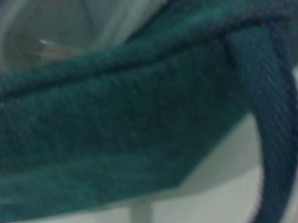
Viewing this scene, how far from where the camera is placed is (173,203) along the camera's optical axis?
0.282 meters

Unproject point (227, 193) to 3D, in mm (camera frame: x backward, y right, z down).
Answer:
(-274, 52, 55)

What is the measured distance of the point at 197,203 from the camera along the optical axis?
276 mm

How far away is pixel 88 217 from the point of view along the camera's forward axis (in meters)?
0.293

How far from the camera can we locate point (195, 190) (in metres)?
0.281

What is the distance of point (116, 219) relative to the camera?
0.285 meters

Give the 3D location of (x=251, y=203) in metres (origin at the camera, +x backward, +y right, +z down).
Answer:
(-0.269, 0.067, 0.061)

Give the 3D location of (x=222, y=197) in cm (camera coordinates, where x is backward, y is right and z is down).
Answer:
(-27.4, 5.0, 5.8)

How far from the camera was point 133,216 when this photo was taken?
28.5 centimetres

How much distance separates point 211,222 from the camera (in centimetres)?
26.9

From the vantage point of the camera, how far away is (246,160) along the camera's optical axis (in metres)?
0.281

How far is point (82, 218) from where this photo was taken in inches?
11.55

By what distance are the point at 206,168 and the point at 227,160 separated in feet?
0.051
